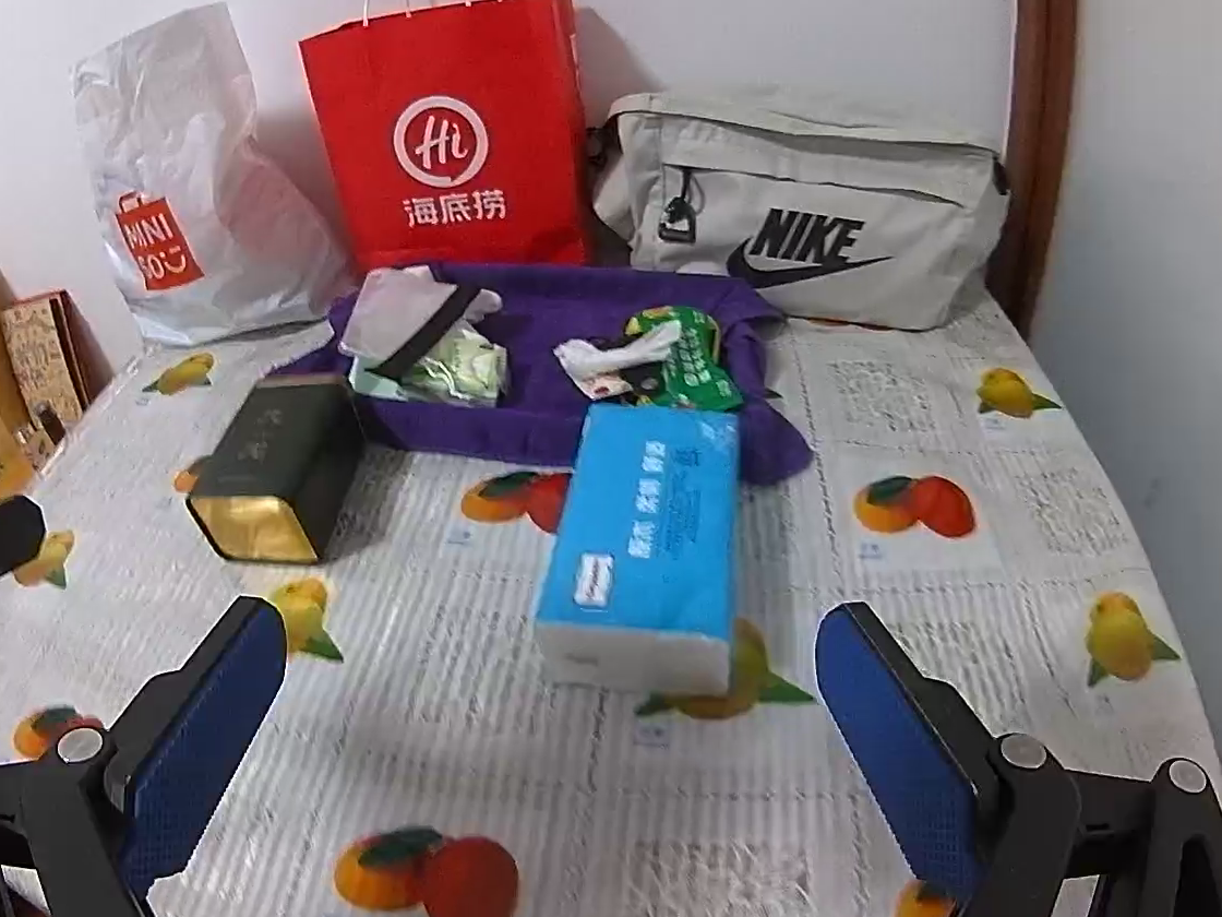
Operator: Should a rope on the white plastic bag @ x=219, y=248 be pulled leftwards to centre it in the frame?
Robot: no
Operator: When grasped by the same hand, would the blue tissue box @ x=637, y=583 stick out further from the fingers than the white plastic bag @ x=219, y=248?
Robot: no
